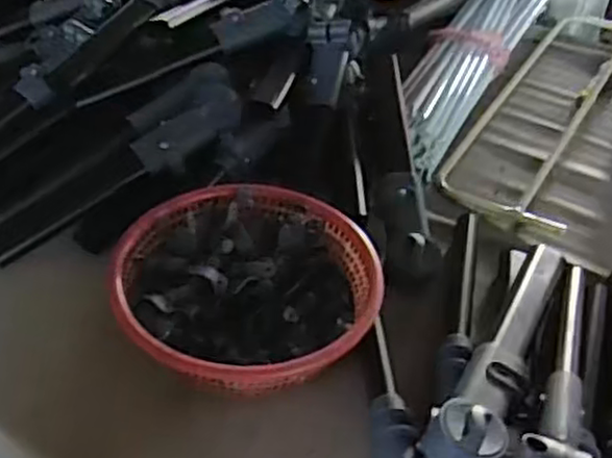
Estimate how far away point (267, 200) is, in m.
0.816
